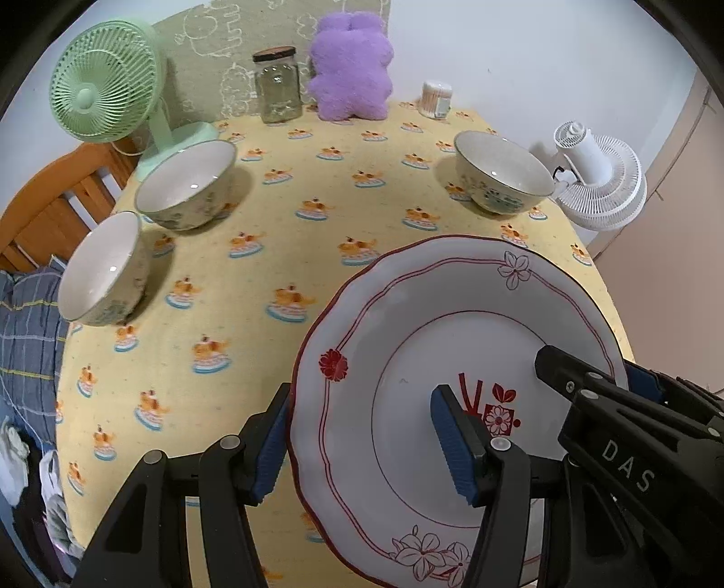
Give me the range from the camera to the table located at 316,181.
Answer: I'd say 30.7 cm.
Give me the range from the camera to pixel 473,194.
Answer: I'd say 26.7 cm.
Give me the range from the camera to pixel 137,408.
Answer: I'd say 18.0 cm.
